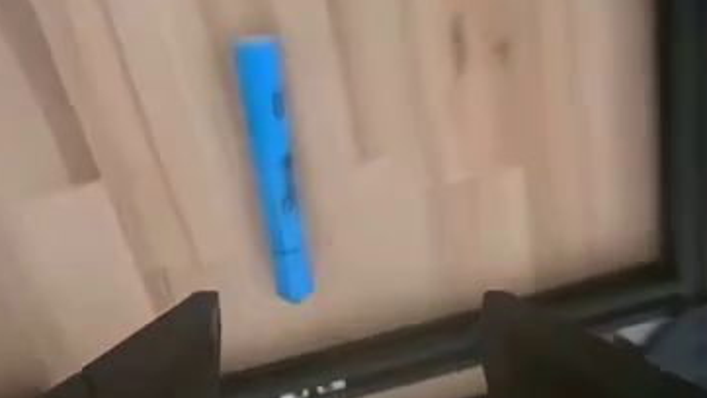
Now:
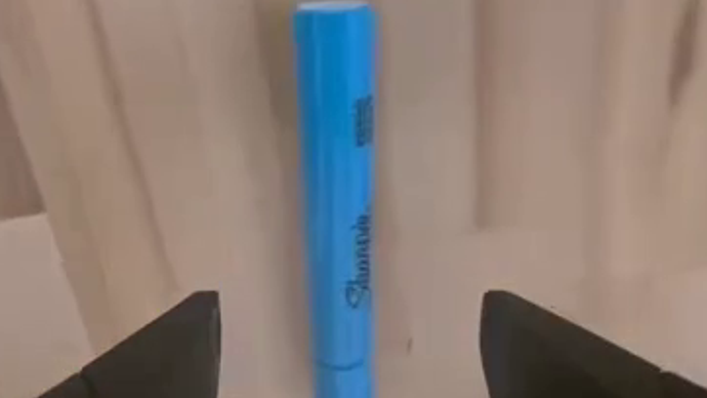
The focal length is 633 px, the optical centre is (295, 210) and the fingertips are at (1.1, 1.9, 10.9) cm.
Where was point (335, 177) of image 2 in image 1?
[268, 142]
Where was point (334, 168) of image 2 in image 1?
[267, 137]
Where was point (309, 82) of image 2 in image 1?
[246, 86]
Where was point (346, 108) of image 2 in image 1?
[268, 99]
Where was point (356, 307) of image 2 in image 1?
[289, 213]
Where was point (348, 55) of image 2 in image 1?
[267, 74]
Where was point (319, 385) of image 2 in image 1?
[275, 267]
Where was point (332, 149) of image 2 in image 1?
[264, 126]
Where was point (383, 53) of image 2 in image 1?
[288, 65]
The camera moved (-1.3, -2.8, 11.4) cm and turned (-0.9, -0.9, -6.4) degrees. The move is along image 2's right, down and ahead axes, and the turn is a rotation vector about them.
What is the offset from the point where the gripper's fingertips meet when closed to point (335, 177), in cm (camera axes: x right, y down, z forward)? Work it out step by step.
In image 1: (268, 142)
Lens distortion: small
With the camera's turn undone = (268, 142) rotated by (0.9, 0.9, 6.4) degrees = (286, 130)
Shift in x = 286 - 335 = -49 px
Pixels from centre = 286 - 295 = -9 px
Depth = (focal length × move right - pixels from centre × move ahead) / shift = (633 × (-1.3) - (-9) × 11.4) / (-49) = (-822.9 - (-102.6)) / (-49) = -720.3 / (-49) = 14.7 cm
Right of the camera = (x - centre x) × depth / focal length = (335 - 295) × 14.7 / 633 = 0.9 cm
Down from the camera = (y - centre y) × depth / focal length = (177 - 210) × 14.7 / 633 = -0.8 cm
Offset = (right, down, depth) - fingertips = (0.9, -0.8, 14.7) - (1.1, 1.9, 10.9) = (-0.2, -2.7, 3.8) cm
Is that point where the fingertips would close? no
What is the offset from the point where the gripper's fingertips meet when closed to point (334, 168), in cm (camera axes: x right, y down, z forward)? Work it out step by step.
In image 1: (267, 137)
Lens distortion: small
With the camera's turn undone = (267, 137) rotated by (0.9, 0.9, 6.4) degrees = (286, 125)
Shift in x = 286 - 334 = -48 px
Pixels from centre = 286 - 295 = -9 px
Depth = (focal length × move right - pixels from centre × move ahead) / shift = (633 × (-1.3) - (-9) × 11.4) / (-48) = (-822.9 - (-102.6)) / (-48) = -720.3 / (-48) = 15.0 cm
Right of the camera = (x - centre x) × depth / focal length = (334 - 295) × 15.0 / 633 = 0.9 cm
Down from the camera = (y - centre y) × depth / focal length = (168 - 210) × 15.0 / 633 = -1.0 cm
Offset = (right, down, depth) - fingertips = (0.9, -1.0, 15.0) - (1.1, 1.9, 10.9) = (-0.2, -2.9, 4.1) cm
Is that point where the fingertips would close? no
